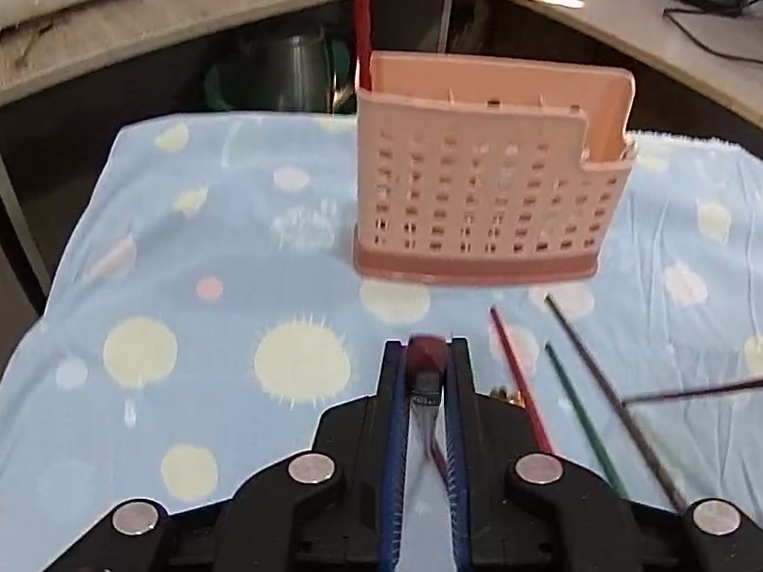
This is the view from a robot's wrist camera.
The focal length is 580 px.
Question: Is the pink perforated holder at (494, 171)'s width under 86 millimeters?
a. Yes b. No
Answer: b.

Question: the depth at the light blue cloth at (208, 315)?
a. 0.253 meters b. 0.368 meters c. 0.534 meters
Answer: b.

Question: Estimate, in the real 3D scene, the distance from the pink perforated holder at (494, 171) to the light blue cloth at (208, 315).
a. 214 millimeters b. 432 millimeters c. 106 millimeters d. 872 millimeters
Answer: a.

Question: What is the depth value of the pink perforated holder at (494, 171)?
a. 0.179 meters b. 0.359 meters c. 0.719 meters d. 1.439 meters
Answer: b.

